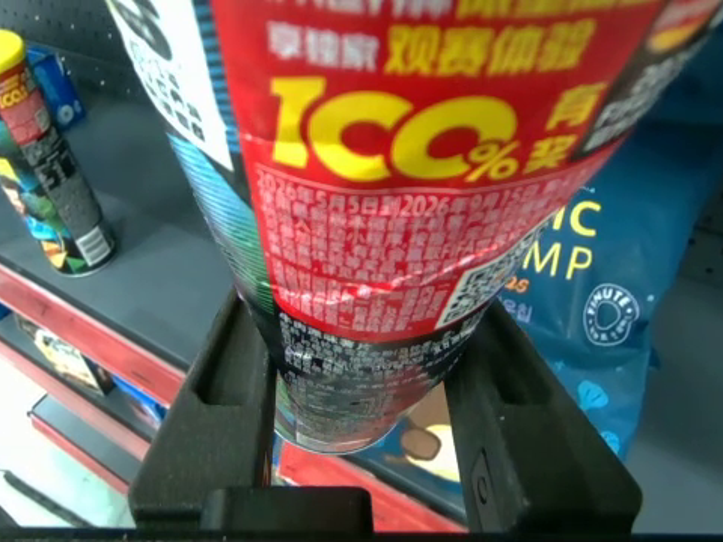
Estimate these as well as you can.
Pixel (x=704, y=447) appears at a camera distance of 35 cm.
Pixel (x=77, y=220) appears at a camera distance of 42 cm.
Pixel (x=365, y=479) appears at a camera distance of 32 cm.
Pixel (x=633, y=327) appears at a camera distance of 27 cm.
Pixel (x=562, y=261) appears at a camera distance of 27 cm.
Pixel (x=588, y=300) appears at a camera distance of 27 cm.
